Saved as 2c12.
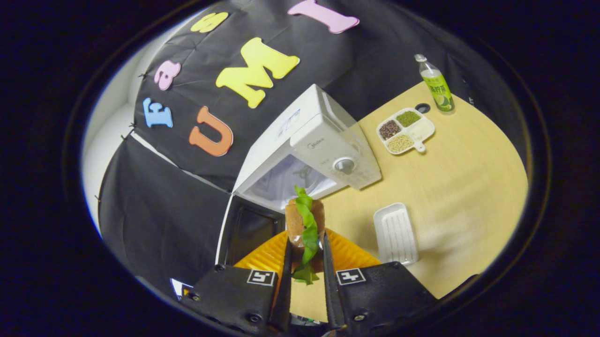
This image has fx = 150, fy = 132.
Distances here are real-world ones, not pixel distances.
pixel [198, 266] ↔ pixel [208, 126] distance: 1209 mm
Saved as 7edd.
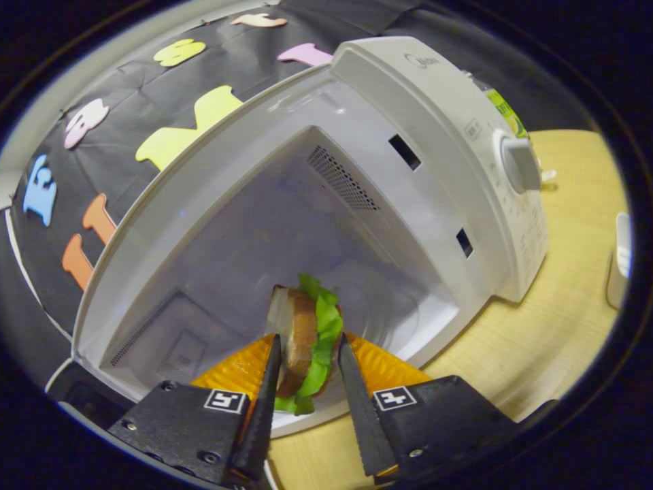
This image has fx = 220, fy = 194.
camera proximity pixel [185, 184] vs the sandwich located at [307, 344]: Pixel [185, 184]
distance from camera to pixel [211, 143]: 74 mm
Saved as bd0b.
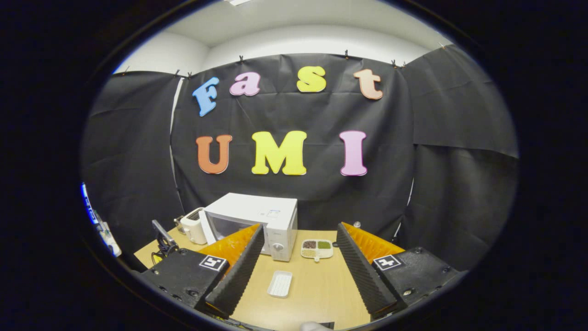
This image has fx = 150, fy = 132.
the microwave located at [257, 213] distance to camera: 595 mm
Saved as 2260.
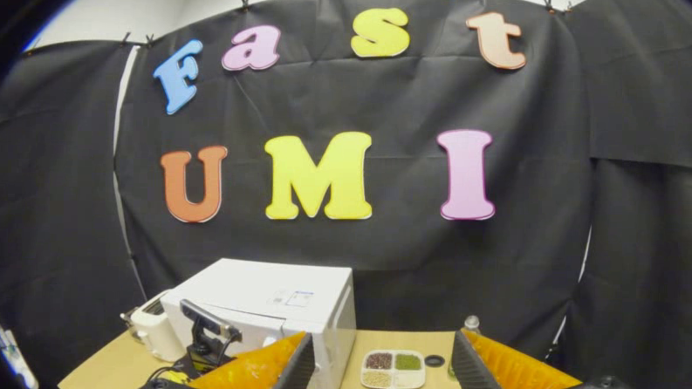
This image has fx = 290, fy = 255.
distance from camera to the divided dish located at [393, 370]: 555 mm
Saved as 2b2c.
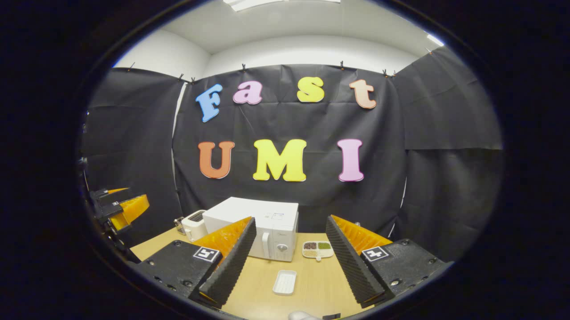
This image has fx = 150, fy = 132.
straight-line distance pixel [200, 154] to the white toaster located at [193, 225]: 632 mm
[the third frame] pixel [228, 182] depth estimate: 953 mm
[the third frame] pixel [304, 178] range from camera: 917 mm
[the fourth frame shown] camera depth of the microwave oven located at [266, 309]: 504 mm
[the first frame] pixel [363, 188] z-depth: 399 mm
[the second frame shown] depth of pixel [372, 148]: 99 mm
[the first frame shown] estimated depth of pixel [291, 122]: 323 mm
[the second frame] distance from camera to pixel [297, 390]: 97 mm
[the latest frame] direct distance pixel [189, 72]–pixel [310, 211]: 1832 mm
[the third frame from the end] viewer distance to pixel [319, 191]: 903 mm
